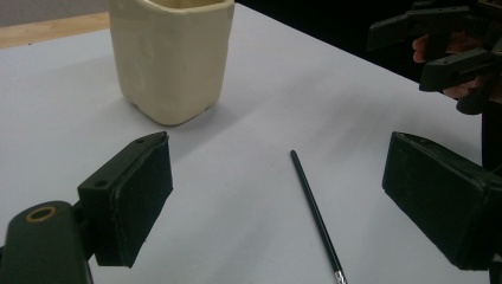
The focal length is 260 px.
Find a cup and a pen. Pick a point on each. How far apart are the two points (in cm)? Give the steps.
Cup: at (171, 56), depth ≈ 19.2 cm
Pen: at (315, 214), depth ≈ 20.7 cm
Difference in the image plane ≈ 16.6 cm
Depth difference = 20.7 - 19.2 = 1.5 cm
Distance = sqrt(difference in the image plane^2 + depth difference^2) = sqrt(16.6^2 + 1.5^2) = 16.7 cm
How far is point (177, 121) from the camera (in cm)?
23.8
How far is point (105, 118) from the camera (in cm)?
24.0
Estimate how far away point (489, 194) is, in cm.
6.2
